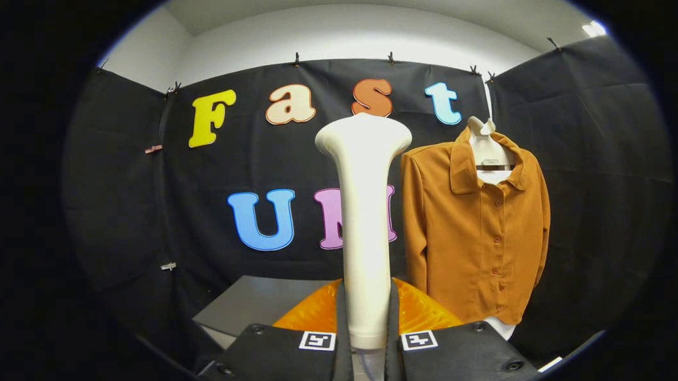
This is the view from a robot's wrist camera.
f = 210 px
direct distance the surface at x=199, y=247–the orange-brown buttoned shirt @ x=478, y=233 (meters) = 1.17
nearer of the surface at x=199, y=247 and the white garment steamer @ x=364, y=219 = white garment steamer @ x=364, y=219
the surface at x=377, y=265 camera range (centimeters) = 12
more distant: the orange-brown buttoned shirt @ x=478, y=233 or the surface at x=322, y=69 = surface at x=322, y=69
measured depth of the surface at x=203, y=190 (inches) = 34
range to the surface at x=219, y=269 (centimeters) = 89
